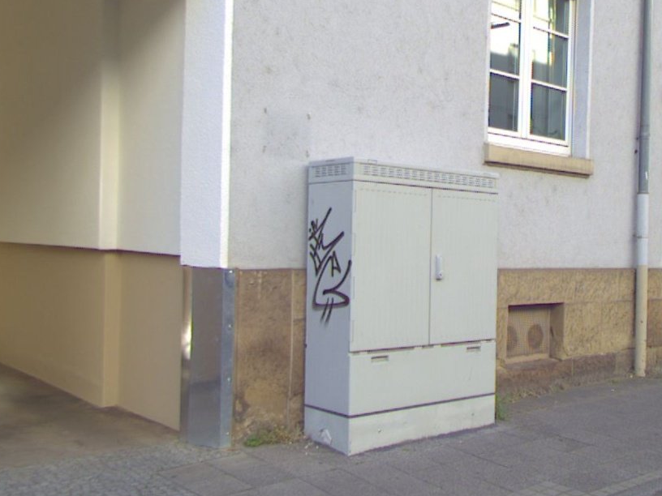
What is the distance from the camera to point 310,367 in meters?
5.50

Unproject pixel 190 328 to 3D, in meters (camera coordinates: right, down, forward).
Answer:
(-0.91, 0.51, 5.41)

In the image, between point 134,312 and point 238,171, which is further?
point 134,312

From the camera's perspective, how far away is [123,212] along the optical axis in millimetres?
6415

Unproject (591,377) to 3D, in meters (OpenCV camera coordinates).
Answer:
(2.53, 1.21, 7.59)

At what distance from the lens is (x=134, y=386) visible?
6374mm

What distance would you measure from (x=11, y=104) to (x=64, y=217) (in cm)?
178

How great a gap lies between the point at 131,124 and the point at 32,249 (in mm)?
2280

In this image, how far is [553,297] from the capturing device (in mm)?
7195

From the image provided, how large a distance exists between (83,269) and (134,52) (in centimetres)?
180

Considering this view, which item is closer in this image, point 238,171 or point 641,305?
point 238,171

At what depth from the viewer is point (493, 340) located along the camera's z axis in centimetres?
592

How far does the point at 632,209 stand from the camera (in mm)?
7995

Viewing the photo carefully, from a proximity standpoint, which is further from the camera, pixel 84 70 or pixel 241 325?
pixel 84 70

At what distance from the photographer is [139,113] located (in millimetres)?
6207

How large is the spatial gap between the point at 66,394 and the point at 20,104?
2777 millimetres

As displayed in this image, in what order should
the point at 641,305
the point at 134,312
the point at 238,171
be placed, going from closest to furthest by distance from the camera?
1. the point at 238,171
2. the point at 134,312
3. the point at 641,305

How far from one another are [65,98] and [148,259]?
1.76m

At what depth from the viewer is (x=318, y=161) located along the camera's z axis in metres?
5.46

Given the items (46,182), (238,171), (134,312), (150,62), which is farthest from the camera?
(46,182)

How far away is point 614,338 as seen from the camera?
25.5 ft

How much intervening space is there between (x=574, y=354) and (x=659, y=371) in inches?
54.8

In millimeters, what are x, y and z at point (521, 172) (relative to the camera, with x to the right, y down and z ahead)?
(1684, -640, 6952)
